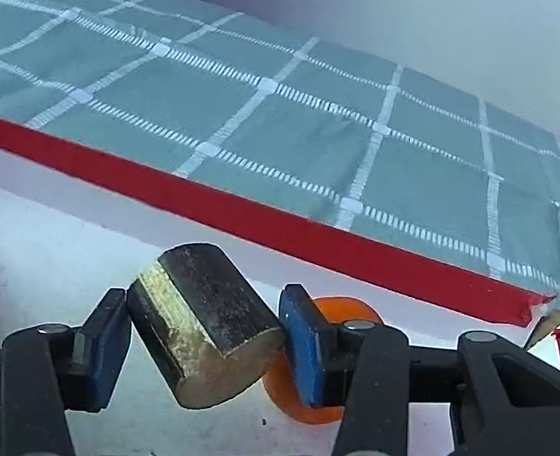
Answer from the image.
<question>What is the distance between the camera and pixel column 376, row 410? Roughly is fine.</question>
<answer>7 centimetres</answer>
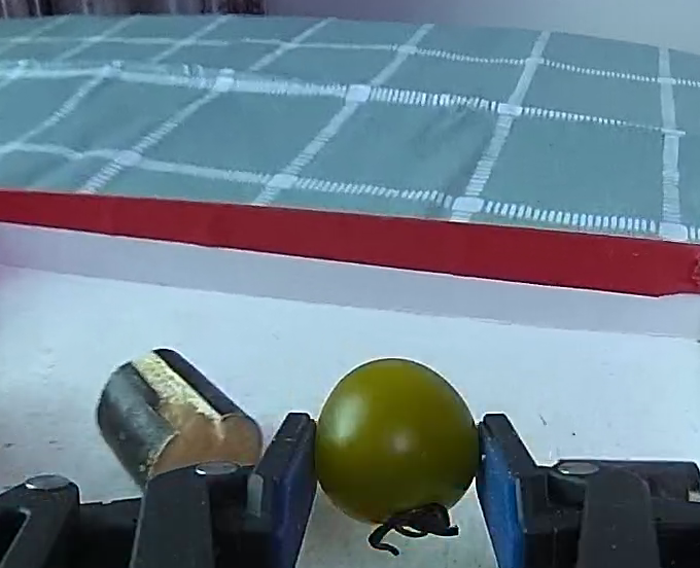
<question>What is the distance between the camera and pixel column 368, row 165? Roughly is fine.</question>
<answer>39 centimetres</answer>
